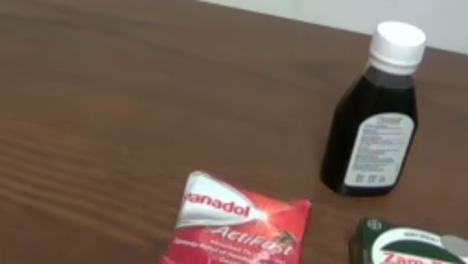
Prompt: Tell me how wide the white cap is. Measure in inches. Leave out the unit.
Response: 1

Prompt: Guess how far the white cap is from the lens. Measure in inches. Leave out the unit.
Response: 13

